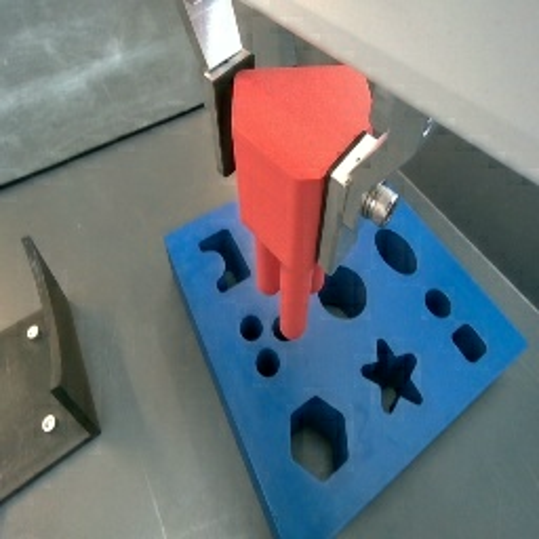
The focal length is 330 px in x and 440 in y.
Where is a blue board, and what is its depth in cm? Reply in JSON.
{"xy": [401, 342], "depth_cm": 26.1}
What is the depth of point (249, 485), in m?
0.255
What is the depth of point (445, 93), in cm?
6.4
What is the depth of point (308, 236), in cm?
12.5
